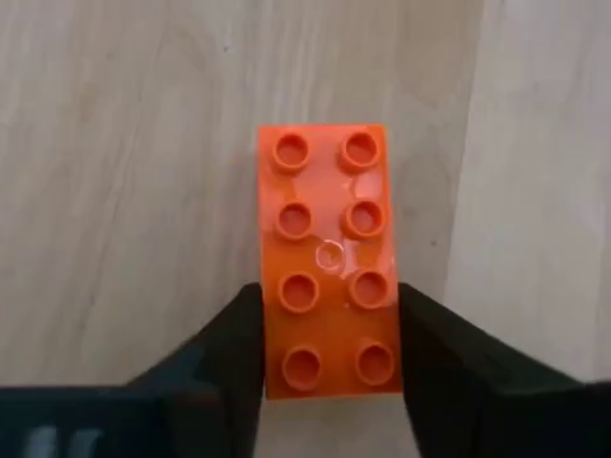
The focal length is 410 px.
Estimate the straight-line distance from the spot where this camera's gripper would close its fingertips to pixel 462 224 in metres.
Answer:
0.05

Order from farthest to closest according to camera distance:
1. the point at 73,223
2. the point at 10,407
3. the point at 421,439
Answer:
the point at 73,223 → the point at 421,439 → the point at 10,407

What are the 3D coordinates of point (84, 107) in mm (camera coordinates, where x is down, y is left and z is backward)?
(-33, 60, -108)

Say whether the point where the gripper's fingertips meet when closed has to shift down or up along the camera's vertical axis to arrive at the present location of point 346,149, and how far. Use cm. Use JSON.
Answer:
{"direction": "up", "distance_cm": 3.8}

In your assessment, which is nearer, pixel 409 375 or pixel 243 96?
pixel 409 375

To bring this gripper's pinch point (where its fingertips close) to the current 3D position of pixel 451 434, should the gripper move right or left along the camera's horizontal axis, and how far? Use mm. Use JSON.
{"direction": "right", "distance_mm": 20}

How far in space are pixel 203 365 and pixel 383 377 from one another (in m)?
0.04

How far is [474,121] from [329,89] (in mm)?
44

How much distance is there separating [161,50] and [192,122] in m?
0.02

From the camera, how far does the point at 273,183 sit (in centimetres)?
9.5

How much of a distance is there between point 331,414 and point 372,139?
0.07m

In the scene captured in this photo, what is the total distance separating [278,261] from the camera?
9.3 cm

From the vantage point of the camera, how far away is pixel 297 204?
92 mm

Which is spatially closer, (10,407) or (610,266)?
(10,407)

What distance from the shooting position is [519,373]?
0.206 feet

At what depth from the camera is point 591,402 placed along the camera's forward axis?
1.66 inches

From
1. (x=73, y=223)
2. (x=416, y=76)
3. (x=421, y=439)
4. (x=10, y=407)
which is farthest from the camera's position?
(x=416, y=76)

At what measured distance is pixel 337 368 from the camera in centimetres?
9.0

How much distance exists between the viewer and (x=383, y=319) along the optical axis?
0.305 ft

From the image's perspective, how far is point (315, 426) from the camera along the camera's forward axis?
10.5cm

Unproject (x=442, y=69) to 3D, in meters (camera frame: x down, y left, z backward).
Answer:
(-0.048, -0.041, -0.125)

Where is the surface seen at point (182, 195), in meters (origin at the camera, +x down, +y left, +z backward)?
(-0.009, 0.033, -0.109)

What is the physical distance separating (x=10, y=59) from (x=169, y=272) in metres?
0.07

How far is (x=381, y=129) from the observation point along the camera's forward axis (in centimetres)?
9.9

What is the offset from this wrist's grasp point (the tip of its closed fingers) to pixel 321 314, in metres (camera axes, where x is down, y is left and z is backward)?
(0.000, 0.001, 0.018)

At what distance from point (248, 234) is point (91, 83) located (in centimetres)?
6.0

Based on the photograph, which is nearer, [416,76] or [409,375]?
[409,375]
